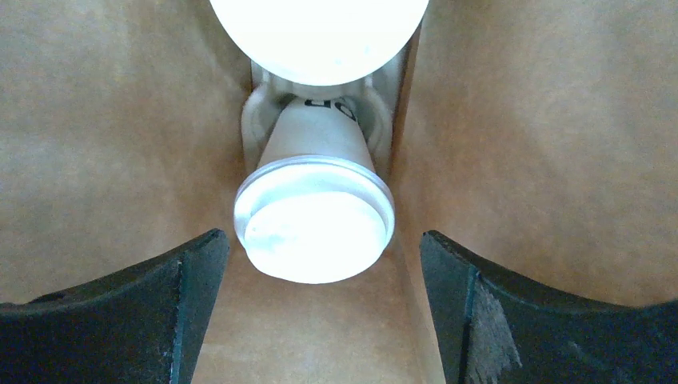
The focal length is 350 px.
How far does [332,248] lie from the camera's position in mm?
183

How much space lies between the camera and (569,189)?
0.097 meters

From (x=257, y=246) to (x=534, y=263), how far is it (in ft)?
0.411

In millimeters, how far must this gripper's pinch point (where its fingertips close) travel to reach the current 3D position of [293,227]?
29

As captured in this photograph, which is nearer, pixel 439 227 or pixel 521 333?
pixel 521 333

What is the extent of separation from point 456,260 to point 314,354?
126 mm

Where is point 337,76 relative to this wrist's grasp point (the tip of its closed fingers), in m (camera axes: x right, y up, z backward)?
(0.007, 0.068, 0.002)

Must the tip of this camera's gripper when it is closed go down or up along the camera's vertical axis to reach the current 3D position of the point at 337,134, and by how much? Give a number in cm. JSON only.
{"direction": "up", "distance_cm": 5.5}

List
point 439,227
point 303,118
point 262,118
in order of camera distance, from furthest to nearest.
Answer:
1. point 262,118
2. point 303,118
3. point 439,227

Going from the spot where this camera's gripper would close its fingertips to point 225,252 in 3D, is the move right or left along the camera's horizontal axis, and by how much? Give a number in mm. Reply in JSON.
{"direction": "left", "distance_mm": 41}

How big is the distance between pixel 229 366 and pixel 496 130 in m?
0.173

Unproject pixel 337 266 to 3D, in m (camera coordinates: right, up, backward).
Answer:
(-0.001, -0.039, -0.190)

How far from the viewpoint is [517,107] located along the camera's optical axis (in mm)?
121

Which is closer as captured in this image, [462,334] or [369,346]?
[462,334]

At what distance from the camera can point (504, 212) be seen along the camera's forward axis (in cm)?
12.9

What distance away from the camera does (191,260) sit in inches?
4.46

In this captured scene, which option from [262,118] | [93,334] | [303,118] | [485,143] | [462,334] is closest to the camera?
[93,334]

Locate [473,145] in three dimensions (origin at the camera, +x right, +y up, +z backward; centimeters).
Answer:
(5.9, 2.2, -15.2)

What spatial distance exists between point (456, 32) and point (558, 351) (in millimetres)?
155

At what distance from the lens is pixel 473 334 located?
9.3 cm

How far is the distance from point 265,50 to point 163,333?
0.358 feet

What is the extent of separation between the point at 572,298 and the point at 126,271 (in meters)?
0.112

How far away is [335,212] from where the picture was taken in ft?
0.558

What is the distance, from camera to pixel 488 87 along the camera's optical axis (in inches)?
5.51

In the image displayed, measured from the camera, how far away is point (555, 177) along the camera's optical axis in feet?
0.338

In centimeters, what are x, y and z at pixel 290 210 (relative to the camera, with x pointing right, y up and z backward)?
(-2.4, -0.7, -16.9)
